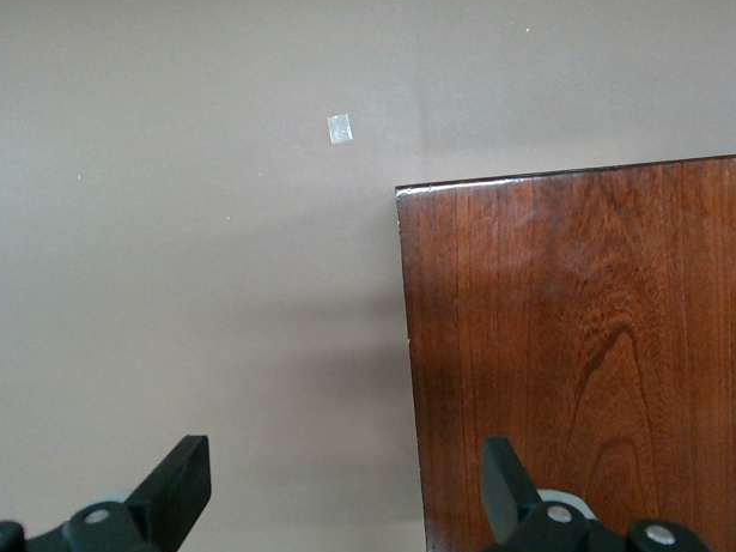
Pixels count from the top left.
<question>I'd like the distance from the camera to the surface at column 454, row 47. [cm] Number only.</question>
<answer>50.1</answer>
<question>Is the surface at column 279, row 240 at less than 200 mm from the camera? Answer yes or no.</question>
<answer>No</answer>
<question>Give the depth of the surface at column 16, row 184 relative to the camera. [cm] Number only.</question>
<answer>55.7</answer>
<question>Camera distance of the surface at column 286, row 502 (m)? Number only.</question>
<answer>0.604</answer>
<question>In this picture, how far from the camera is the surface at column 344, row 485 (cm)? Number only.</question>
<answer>59.4</answer>
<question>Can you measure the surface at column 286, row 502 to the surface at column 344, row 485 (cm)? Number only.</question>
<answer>8.1</answer>
